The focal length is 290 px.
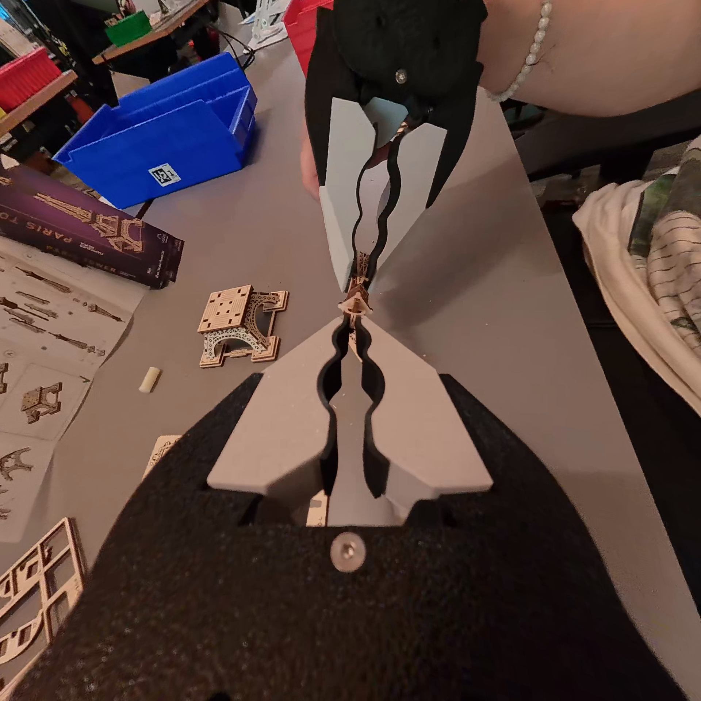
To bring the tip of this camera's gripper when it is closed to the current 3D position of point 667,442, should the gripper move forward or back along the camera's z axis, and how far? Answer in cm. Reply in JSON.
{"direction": "forward", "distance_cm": 5.6}

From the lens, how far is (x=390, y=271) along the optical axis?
0.292 meters

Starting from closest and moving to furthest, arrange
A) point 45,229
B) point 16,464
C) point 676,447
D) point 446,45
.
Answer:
1. point 446,45
2. point 676,447
3. point 16,464
4. point 45,229

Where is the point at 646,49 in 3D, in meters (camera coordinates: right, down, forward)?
(0.209, -0.214, 0.208)

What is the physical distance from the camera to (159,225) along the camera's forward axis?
19.00 inches

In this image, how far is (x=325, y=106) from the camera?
15.1 cm

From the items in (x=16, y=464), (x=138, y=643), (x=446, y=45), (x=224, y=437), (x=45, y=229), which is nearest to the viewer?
(x=138, y=643)

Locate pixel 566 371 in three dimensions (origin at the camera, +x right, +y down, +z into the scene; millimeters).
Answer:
(148, 15, 202)

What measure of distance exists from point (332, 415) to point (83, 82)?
14.655ft

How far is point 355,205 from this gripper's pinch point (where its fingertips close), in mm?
72

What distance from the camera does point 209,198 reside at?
1.587 ft

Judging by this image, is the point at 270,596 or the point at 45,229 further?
the point at 45,229

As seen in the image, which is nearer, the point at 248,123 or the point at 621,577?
the point at 621,577

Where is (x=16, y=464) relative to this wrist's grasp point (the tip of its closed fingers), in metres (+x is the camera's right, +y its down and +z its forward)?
(-0.298, 0.116, 0.109)

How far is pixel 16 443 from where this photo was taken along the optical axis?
27.3cm

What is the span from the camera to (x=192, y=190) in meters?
0.517

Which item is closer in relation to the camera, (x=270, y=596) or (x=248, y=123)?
(x=270, y=596)

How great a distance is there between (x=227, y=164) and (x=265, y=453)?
0.573m

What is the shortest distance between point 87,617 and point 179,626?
17mm

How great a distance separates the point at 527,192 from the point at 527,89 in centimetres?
9.1

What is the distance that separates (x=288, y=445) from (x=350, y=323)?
0.252ft

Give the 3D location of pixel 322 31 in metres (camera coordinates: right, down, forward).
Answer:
(-0.013, -0.151, 0.140)

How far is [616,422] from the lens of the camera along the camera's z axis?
18.0 cm

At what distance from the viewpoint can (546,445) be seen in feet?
0.602

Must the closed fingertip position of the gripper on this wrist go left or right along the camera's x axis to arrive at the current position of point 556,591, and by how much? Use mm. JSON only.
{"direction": "right", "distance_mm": 32}

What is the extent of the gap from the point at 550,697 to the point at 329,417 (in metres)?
0.059

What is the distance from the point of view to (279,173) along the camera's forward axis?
462 mm
